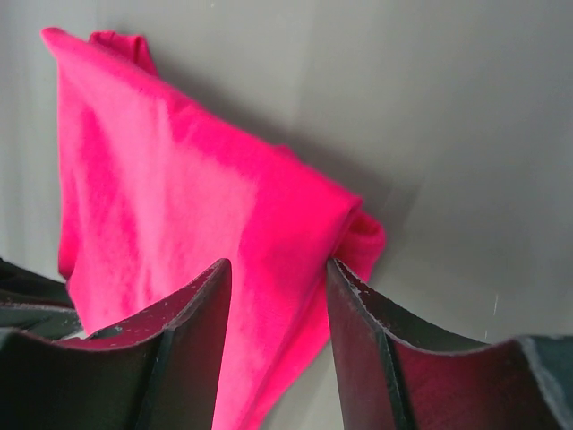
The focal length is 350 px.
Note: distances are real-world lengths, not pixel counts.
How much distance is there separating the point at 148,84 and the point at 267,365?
154 millimetres

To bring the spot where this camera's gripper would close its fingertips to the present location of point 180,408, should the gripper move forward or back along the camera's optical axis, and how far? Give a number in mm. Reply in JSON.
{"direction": "back", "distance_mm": 74}

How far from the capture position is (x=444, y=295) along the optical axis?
13.7cm

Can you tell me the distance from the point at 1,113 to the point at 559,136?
48.6 cm

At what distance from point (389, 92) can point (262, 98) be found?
0.208ft

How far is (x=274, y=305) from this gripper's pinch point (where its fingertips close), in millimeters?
19

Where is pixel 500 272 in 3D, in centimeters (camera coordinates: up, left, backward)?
(-2.0, -7.6, -12.4)

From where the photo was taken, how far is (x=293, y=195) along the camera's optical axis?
0.143 m

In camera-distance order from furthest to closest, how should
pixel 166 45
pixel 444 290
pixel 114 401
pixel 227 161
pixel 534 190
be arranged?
pixel 166 45 > pixel 227 161 > pixel 444 290 > pixel 534 190 > pixel 114 401

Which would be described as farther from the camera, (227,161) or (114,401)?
(227,161)

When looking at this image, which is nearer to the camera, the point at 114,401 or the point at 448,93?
the point at 114,401

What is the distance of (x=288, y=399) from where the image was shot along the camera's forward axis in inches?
7.74

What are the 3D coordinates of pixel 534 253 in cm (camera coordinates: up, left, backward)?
(-1.2, -8.4, -11.7)

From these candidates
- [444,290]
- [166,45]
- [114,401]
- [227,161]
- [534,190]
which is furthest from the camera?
[166,45]

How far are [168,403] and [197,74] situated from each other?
0.175 m

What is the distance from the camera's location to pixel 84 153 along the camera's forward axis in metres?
0.232

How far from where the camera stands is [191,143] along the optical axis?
16.9cm

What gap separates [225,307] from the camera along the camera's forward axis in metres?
0.128

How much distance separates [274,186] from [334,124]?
0.038m

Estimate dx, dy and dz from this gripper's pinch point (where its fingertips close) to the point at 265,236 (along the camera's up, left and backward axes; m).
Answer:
(0.012, 0.005, -0.003)

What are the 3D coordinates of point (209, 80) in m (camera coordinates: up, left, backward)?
(0.075, 0.042, -0.191)

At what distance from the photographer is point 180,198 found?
18.1cm

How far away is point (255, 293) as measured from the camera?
158 millimetres

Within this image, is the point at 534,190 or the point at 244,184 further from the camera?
the point at 244,184

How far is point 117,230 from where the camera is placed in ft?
0.735

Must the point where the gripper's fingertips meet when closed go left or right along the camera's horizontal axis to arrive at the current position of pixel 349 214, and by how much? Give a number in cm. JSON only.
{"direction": "right", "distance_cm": 2.8}

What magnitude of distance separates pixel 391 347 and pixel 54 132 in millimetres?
352
